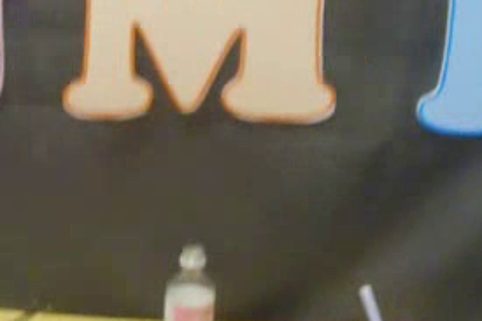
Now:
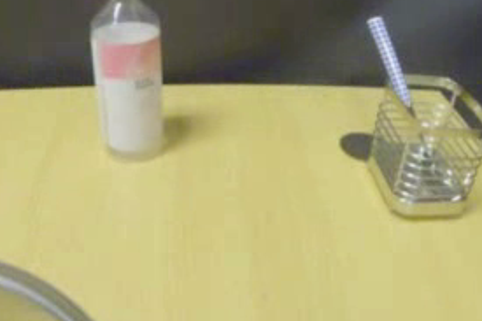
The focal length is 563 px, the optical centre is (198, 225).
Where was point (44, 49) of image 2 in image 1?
[112, 285]
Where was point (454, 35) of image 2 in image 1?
[426, 280]
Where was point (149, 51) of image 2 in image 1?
[207, 312]
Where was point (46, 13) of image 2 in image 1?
[116, 254]
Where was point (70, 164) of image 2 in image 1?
out of view
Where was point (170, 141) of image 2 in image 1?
out of view
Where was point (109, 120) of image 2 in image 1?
out of view
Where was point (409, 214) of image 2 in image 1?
out of view
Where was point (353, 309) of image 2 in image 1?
out of view
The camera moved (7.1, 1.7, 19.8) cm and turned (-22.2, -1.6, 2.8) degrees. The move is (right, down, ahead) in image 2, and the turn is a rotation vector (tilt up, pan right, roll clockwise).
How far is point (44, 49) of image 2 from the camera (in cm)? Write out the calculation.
Same point in image 1: (112, 285)
Lens distortion: too large to triangulate
Estimated depth ≈ 62.4 cm
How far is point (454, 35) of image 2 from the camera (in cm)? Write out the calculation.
Same point in image 1: (426, 280)
Lens distortion: too large to triangulate
Estimated depth ≈ 57.5 cm
